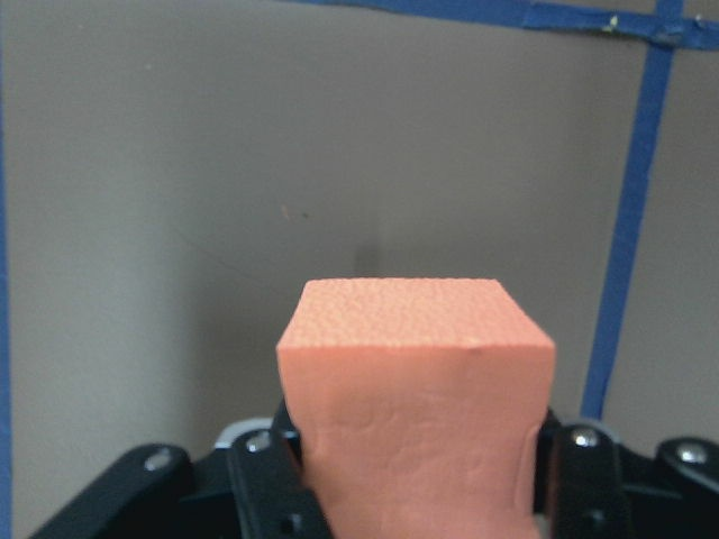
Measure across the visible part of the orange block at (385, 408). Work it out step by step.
Actual span ≈ 5.6 cm
Edges: (288, 408), (545, 408)
Span in the image = 545 - 288 = 257 px
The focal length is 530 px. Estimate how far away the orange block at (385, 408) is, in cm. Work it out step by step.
Depth = focal length × actual span / span in the image = 530 × 5.6 / 257 = 11.5 cm
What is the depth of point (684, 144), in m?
0.196
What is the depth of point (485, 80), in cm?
19.3
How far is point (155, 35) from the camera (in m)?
0.193
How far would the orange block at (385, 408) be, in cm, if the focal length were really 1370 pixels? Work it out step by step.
Depth = focal length × actual span / span in the image = 1370 × 5.6 / 257 = 29.9 cm
